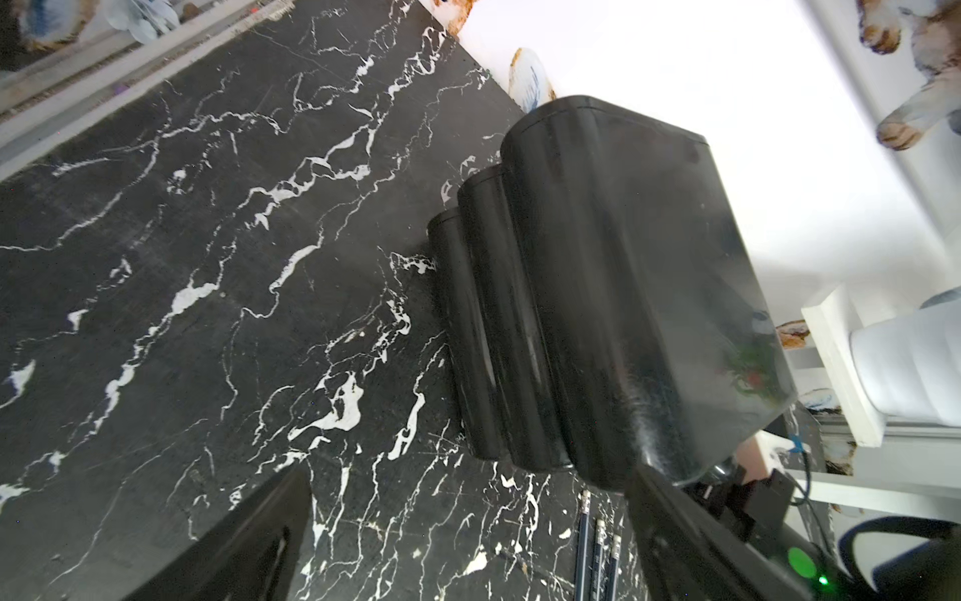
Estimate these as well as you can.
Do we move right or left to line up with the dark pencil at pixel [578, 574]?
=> right
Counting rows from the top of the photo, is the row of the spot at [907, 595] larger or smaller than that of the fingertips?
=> larger
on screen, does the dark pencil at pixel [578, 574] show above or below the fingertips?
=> below
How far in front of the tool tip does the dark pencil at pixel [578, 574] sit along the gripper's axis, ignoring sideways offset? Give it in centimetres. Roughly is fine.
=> 11
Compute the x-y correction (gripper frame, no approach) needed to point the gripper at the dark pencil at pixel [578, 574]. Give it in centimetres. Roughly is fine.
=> right: 10, down: 27
